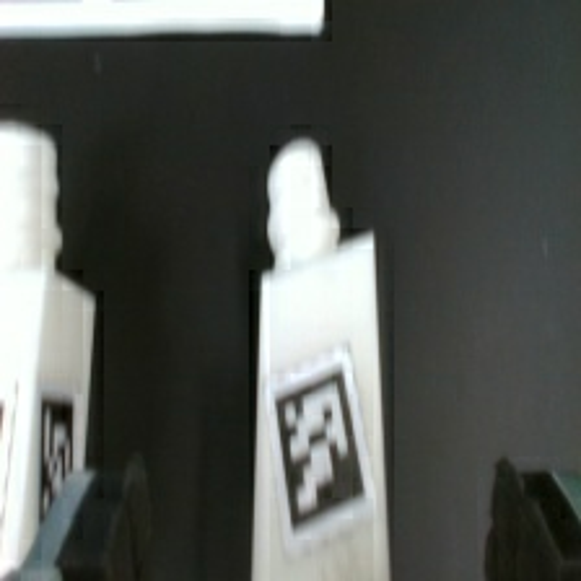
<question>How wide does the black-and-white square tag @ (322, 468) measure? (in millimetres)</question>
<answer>approx. 24 millimeters</answer>
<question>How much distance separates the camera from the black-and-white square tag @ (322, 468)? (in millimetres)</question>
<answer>approx. 108 millimeters</answer>
